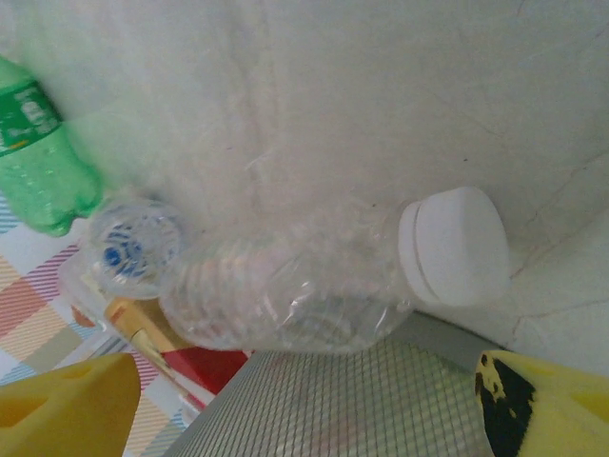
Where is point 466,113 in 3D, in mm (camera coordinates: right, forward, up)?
(43, 95, 30)

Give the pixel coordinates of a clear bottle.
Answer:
(285,294)

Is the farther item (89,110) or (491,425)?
(89,110)

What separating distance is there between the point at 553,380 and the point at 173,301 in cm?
15.3

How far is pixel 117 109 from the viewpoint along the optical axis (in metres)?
0.206

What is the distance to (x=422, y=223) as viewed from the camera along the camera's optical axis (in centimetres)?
10.0

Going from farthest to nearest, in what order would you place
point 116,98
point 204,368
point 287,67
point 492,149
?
point 204,368 → point 116,98 → point 287,67 → point 492,149

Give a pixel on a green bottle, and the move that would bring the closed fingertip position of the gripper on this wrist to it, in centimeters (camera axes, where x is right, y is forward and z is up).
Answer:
(37, 152), offset (-17.5, 15.1, 8.6)

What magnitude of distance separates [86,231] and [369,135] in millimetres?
195

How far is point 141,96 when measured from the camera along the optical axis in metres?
0.183

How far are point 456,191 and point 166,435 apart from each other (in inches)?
32.85

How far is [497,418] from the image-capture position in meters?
0.084

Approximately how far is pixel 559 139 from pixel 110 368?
11.4 centimetres

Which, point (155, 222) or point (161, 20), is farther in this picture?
point (155, 222)

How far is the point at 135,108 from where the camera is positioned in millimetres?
193

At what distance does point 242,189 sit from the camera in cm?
18.2

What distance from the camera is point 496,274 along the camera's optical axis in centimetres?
10.2

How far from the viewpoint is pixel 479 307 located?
0.136 meters

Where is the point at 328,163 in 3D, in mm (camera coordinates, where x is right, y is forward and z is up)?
(10, 136, 24)
